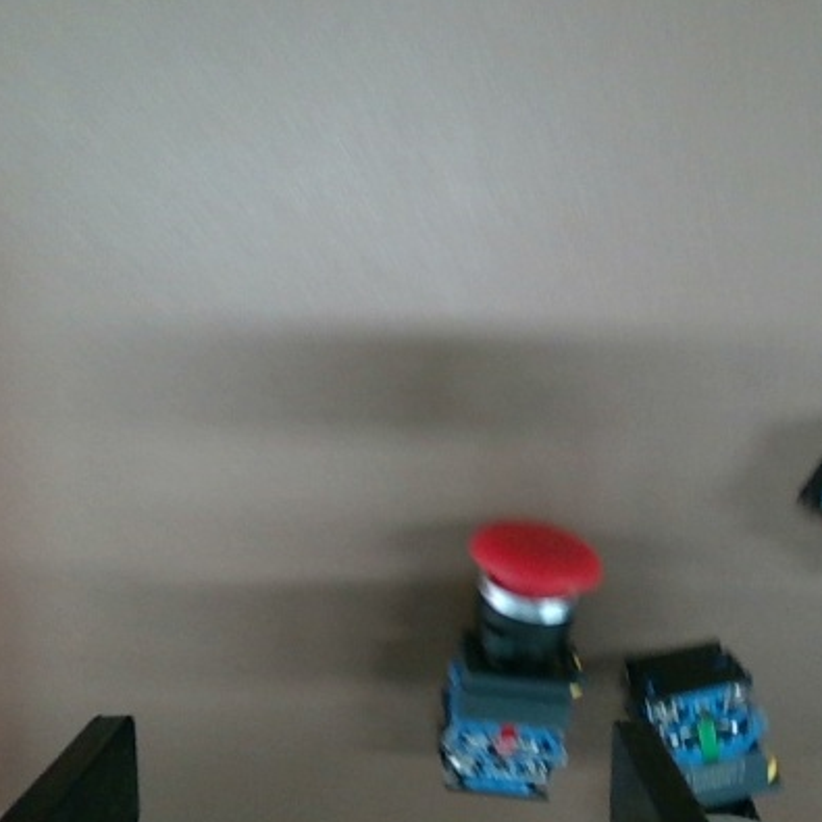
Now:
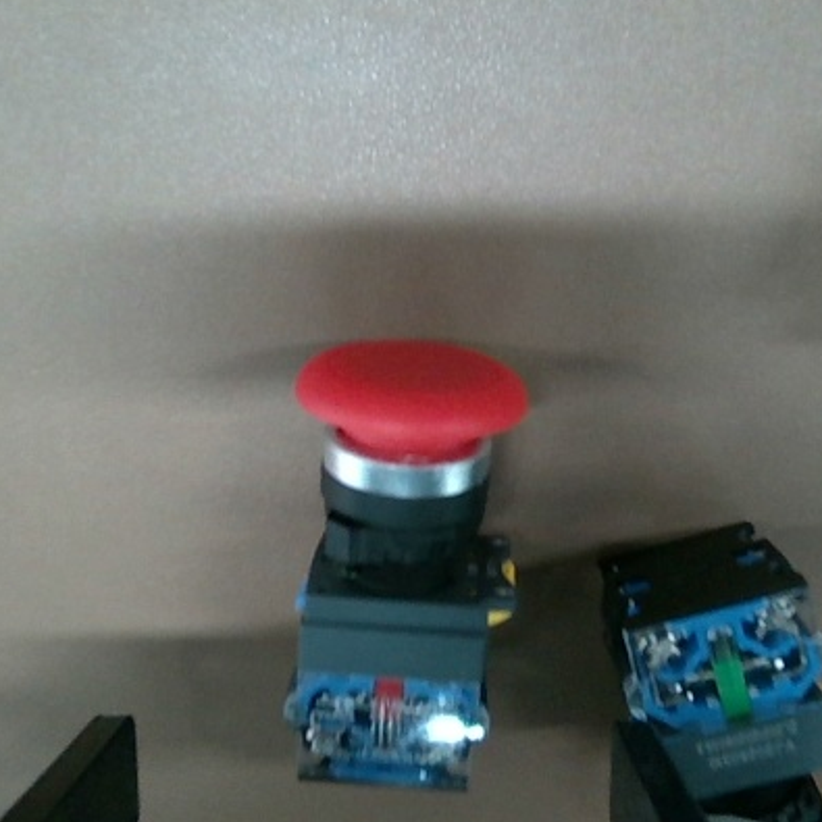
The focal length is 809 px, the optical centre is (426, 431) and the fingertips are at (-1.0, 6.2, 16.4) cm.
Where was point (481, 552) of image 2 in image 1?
[559, 653]
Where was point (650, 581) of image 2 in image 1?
[661, 673]
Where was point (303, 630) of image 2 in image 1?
[457, 692]
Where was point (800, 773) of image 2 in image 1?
[745, 798]
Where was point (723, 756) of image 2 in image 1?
[701, 784]
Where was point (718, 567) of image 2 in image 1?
[700, 666]
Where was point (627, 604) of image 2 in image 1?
[648, 687]
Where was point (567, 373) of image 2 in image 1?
[615, 547]
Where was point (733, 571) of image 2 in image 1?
[709, 669]
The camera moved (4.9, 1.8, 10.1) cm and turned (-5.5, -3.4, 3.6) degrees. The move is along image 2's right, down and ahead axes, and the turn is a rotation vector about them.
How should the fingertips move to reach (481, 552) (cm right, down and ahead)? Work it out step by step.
Match in image 1: (559, 653)
Lens distortion: small
Without the rotation = (559, 653) rotated by (5.5, 3.4, -3.6) degrees = (617, 563)
Shift in x = 617 - 481 = 136 px
Pixels from centre = 617 - 426 = 191 px
Depth = (focal length * move right - pixels from centre * move ahead) / shift = (809 * 4.9 - 191 * 10.1) / 136 = (3964.1 - 1929.1) / 136 = 2035 / 136 = 15.0 cm
Right of the camera = (x - centre x) * depth / focal length = (481 - 426) * 15.0 / 809 = 1.0 cm
Down from the camera = (y - centre y) * depth / focal length = (552 - 431) * 15.0 / 809 = 2.2 cm
Offset = (right, down, depth) - fingertips = (1.0, 2.2, 15.0) - (-1.0, 6.2, 16.4) = (2.0, -4.0, -1.4) cm
If I closed now, would that point be between the fingertips? no
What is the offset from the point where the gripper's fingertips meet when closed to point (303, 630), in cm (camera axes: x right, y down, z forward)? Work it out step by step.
Match in image 1: (457, 692)
Lens distortion: small
Without the rotation = (457, 692) rotated by (5.5, 3.4, -3.6) degrees = (517, 606)
Shift in x = 517 - 303 = 214 px
Pixels from centre = 517 - 426 = 91 px
Depth = (focal length * move right - pixels from centre * move ahead) / shift = (809 * 4.9 - 91 * 10.1) / 214 = (3964.1 - 919.1) / 214 = 3045 / 214 = 14.2 cm
Right of the camera = (x - centre x) * depth / focal length = (303 - 426) * 14.2 / 809 = -2.2 cm
Down from the camera = (y - centre y) * depth / focal length = (630 - 431) * 14.2 / 809 = 3.5 cm
Offset = (right, down, depth) - fingertips = (-2.2, 3.5, 14.2) - (-1.0, 6.2, 16.4) = (-1.2, -2.7, -2.2) cm
If I closed now, would that point be between the fingertips? no
